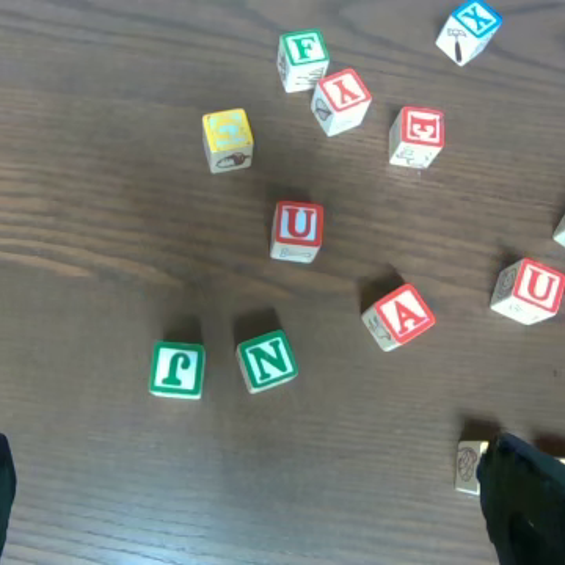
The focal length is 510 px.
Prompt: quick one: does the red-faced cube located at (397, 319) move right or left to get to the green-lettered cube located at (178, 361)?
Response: Left.

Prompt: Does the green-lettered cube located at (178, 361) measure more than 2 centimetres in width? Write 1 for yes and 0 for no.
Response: 1

